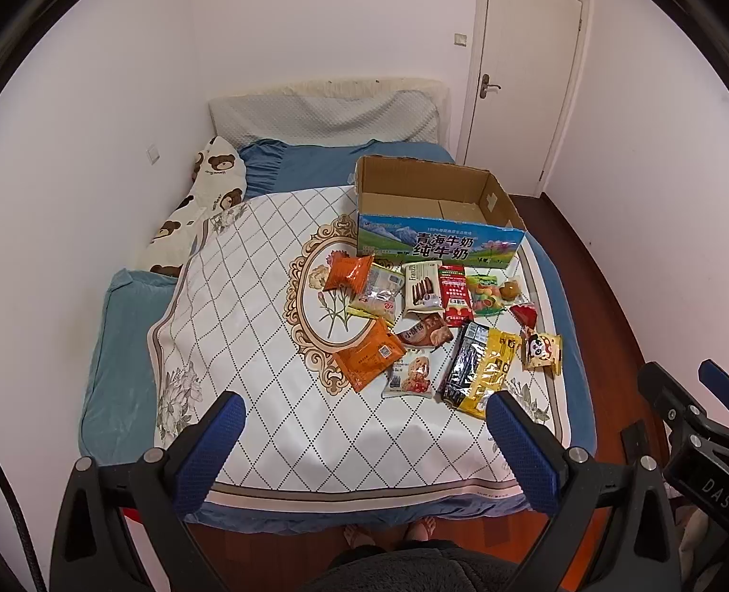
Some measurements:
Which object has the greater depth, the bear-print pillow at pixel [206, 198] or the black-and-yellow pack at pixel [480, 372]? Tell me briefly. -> The bear-print pillow is farther.
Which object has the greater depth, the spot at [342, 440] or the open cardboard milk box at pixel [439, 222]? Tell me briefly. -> The open cardboard milk box at pixel [439, 222] is farther.
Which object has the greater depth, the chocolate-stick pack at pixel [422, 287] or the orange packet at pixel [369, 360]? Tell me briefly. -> The chocolate-stick pack is farther.
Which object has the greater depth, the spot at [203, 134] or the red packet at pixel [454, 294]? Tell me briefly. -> The spot at [203, 134] is farther.
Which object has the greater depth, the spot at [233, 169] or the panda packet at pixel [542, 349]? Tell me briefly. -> The spot at [233, 169] is farther.
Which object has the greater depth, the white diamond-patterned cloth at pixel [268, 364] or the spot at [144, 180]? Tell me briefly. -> The spot at [144, 180] is farther.
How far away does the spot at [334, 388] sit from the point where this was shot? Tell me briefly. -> Approximately 13.6 inches.
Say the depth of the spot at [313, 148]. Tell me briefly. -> 64.4 inches from the camera.
